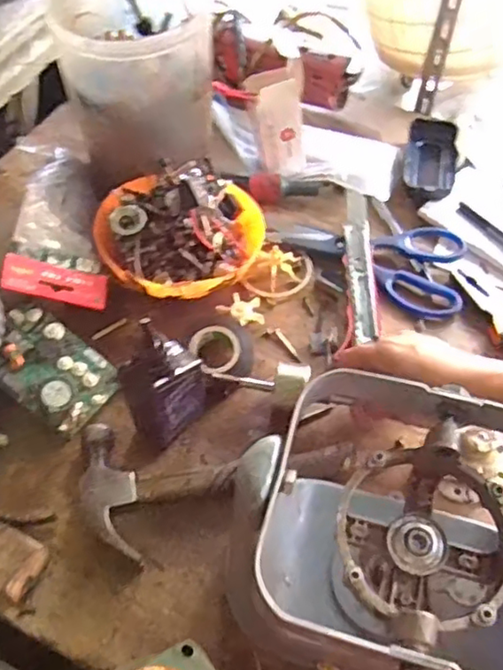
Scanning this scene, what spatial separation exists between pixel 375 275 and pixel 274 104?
0.593 ft

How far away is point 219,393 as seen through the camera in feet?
1.726

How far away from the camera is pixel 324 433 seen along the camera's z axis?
1.699ft

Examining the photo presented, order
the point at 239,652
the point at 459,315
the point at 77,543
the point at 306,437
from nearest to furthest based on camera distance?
1. the point at 239,652
2. the point at 77,543
3. the point at 306,437
4. the point at 459,315

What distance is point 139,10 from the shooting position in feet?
2.034

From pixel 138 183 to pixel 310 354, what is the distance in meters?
0.223

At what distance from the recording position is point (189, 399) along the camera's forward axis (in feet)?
1.611

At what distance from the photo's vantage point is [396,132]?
28.61 inches

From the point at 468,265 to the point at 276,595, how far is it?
0.376 m

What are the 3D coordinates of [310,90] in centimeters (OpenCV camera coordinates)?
(6.3, -25.9, 70.4)

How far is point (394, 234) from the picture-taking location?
2.071 feet

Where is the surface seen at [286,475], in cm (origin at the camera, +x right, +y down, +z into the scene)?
(1.8, 7.1, 31.5)

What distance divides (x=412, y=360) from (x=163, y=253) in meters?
0.236

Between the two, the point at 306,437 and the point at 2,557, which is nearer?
the point at 2,557

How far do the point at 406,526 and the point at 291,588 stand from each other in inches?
4.04

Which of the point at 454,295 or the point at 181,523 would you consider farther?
the point at 454,295

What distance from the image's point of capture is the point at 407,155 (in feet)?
2.210

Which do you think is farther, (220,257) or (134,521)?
(220,257)

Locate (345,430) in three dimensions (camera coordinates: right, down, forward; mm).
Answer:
(77, 78, 513)

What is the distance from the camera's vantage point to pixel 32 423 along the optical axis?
518 mm

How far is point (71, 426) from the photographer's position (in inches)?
19.89

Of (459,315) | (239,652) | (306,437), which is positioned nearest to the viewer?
(239,652)

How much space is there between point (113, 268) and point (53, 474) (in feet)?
0.577
